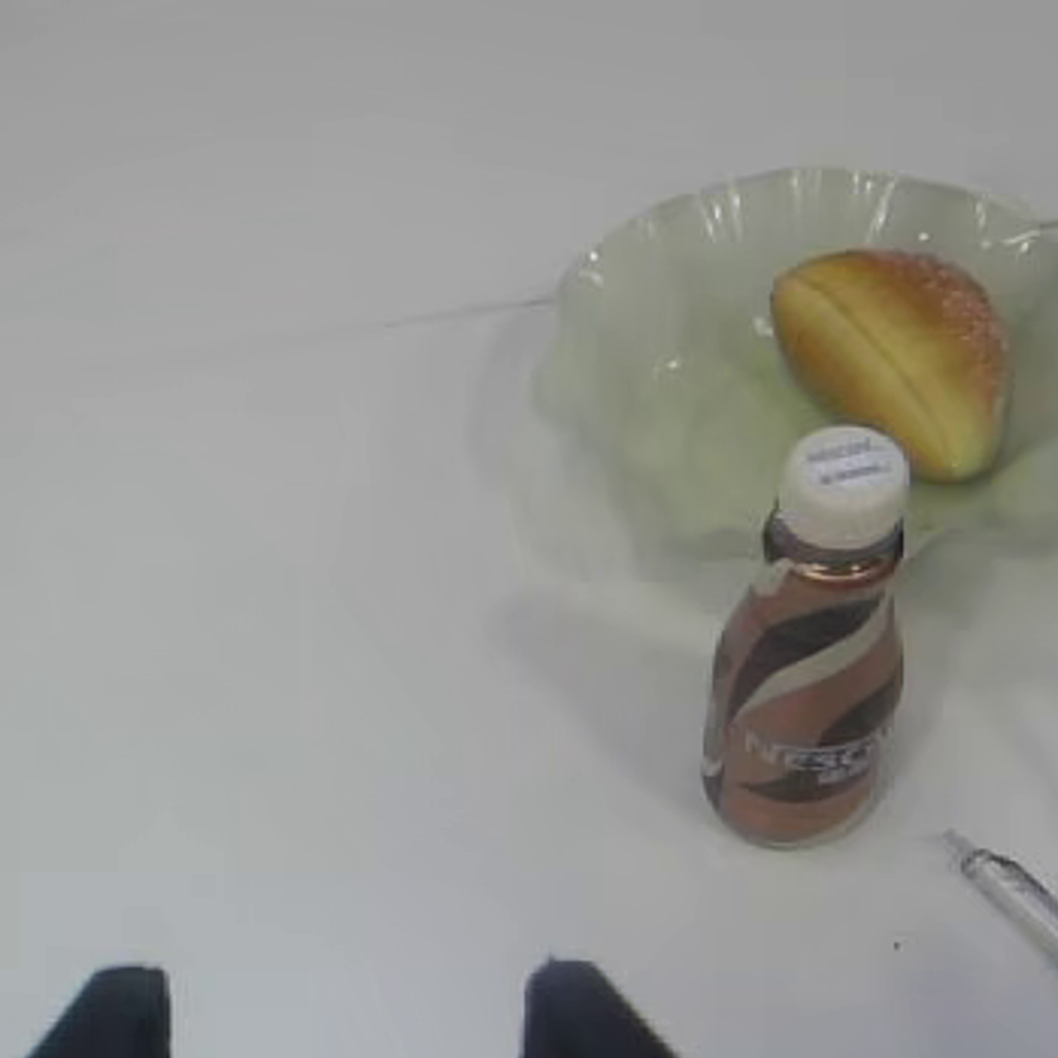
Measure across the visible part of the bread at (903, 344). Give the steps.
True size ≈ 10.1 cm
Endpoints: (799, 266), (1002, 419)
Size in pixels = √((1002 − 799)² + (419 − 266)²) = 254 px
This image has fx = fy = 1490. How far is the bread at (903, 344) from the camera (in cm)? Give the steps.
Distance = focal length × true size ÷ size in pixels = 1490 × 10.1 ÷ 254 = 59.2 cm
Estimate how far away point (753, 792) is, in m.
0.487
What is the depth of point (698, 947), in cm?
49.6
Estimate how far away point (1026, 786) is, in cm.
51.2
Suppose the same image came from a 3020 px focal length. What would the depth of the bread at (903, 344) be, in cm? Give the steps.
Distance = focal length × true size ÷ size in pixels = 3020 × 10.1 ÷ 254 = 120.1 cm
